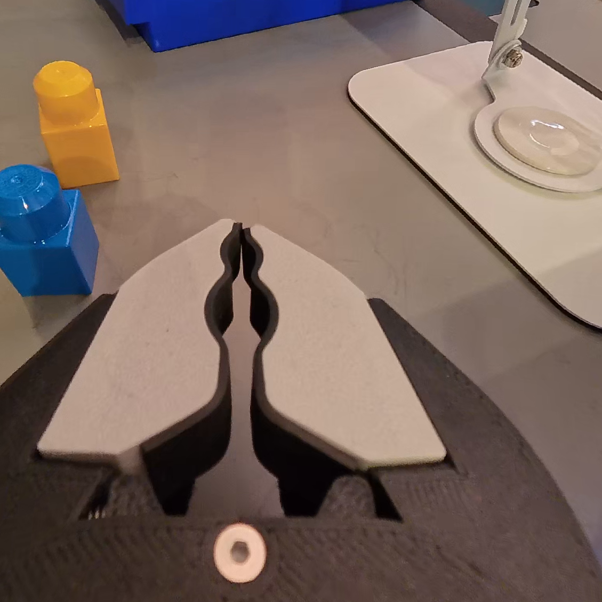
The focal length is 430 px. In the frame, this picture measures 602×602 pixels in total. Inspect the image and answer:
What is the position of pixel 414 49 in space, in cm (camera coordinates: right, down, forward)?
(8.7, -20.2, 33.7)

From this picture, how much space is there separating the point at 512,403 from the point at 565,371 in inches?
1.28

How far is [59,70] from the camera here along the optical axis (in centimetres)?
17.2

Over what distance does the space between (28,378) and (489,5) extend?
1.600 ft

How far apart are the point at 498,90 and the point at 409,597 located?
337 mm

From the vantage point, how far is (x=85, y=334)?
0.267 ft

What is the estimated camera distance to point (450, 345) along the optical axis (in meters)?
0.209

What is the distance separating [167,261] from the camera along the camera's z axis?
10.3cm

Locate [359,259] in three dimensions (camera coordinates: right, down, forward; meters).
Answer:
(0.027, -0.023, 0.224)

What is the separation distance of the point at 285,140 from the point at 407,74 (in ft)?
0.394

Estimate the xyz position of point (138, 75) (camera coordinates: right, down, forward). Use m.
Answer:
(-0.114, -0.158, 0.269)

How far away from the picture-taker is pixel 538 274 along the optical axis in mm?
234

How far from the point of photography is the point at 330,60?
31.4 centimetres

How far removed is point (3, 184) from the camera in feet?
0.454

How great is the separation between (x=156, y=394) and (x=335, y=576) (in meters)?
0.038

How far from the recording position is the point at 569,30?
0.390 m

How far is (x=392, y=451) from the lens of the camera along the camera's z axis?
71 mm

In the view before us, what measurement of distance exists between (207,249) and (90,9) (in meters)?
0.328
